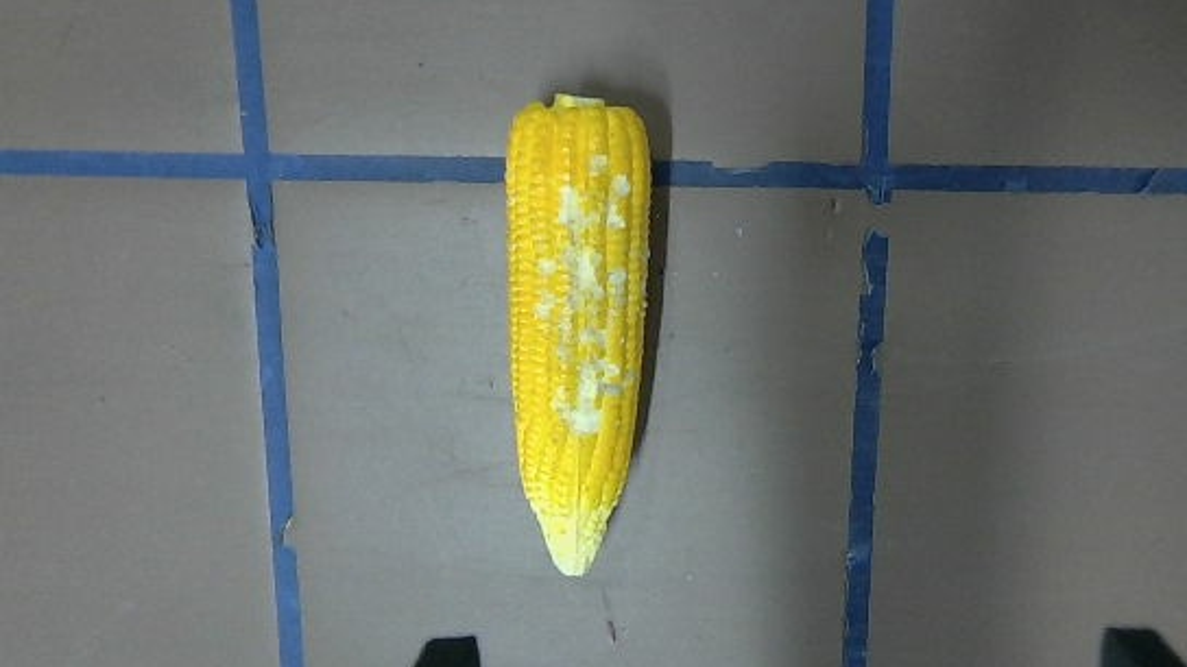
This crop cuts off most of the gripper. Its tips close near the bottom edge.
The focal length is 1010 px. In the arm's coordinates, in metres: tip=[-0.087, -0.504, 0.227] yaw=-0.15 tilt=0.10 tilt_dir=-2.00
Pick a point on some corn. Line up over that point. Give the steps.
Corn: at (579, 153)
Spot straight below the gripper: (753, 314)
Gap right in the image: about -0.060 m
Gap up in the image: about 0.066 m
Image right, in the arm's axes = (cos(yaw), sin(yaw)) = (cos(-0.15), sin(-0.15)) = (0.989, -0.149)
Image up, in the arm's axes = (-sin(yaw), cos(yaw)) = (0.149, 0.989)
Move = gap right * image right + gap up * image up = -0.060 * (0.989, -0.149) + 0.066 * (0.149, 0.989) = (-0.050, 0.074) m
Target = tip + move = (-0.087, -0.504) + (-0.050, 0.074) = (-0.137, -0.430) m
Length of the move = sqrt((-0.050)^2 + 0.074^2) = 0.089 m
Lined up before moving (within 0.02 m)? 0.089 >= 0.02, so no
